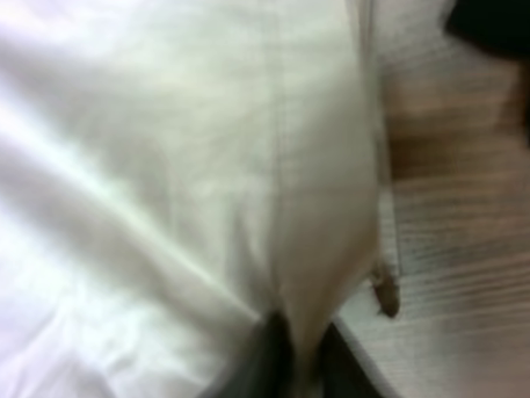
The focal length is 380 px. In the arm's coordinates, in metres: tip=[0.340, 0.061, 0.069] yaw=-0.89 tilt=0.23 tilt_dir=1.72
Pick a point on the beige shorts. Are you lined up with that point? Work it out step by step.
Beige shorts: at (313, 218)
Going straight down, the gripper lands at: (334, 223)
Offset right in the picture ≈ -0.009 m
Offset up in the picture ≈ 0.002 m
Picture right, in the arm's axes = (cos(yaw), sin(yaw)) = (cos(-0.89), sin(-0.89)) = (0.629, -0.777)
Picture up, in the arm's axes = (-sin(yaw), cos(yaw)) = (0.777, 0.629)
Move = offset right · picture right + offset up · picture up = -0.009 · (0.629, -0.777) + 0.002 · (0.777, 0.629) = (-0.004, 0.008) m
Target = tip + move = (0.340, 0.061) + (-0.004, 0.008) = (0.336, 0.069) m
Distance to move = √((-0.004)² + 0.008²) = 0.009 m
Lined up (within 0.02 m)? 0.009 < 0.02, so yes
